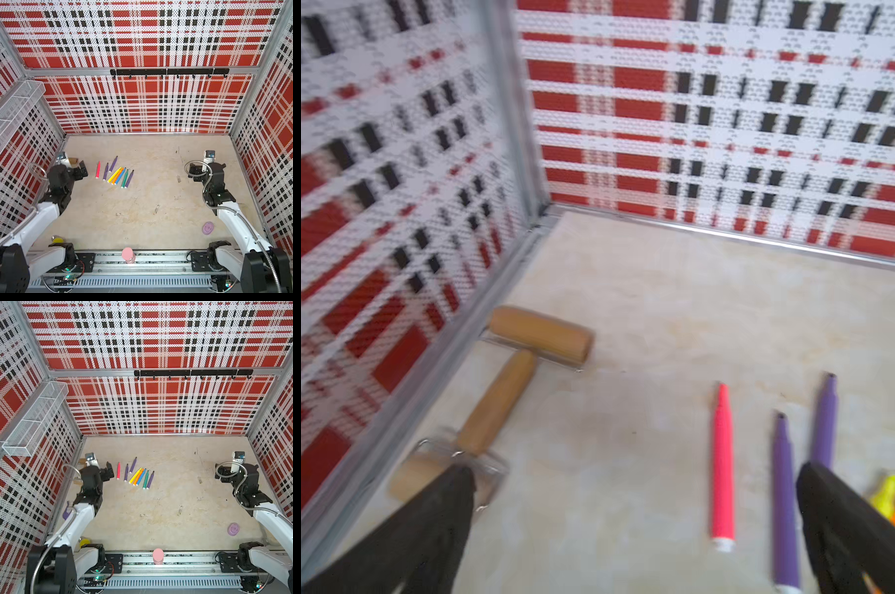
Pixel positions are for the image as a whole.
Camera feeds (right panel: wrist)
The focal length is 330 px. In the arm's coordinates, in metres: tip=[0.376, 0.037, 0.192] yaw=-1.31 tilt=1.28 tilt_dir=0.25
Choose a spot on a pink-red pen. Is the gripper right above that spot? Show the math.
Pink-red pen: pixel (722, 463)
Where the gripper would land: (631, 588)
Offset right in the image ≈ 0.074 m
Offset up in the image ≈ 0.073 m
Image right, in the arm's axes = (cos(yaw), sin(yaw)) = (cos(-1.31), sin(-1.31)) = (0.258, -0.966)
Image up, in the arm's axes = (-sin(yaw), cos(yaw)) = (0.966, 0.258)
Move = offset right * image right + offset up * image up = 0.074 * (0.258, -0.966) + 0.073 * (0.966, 0.258) = (0.090, -0.053) m
Goal = tip + move = (0.376, 0.037) + (0.090, -0.053) = (0.466, -0.016) m
Distance to move = sqrt(0.090^2 + (-0.053)^2) = 0.104 m
Lined up (within 0.02 m)? 0.104 >= 0.02, so no
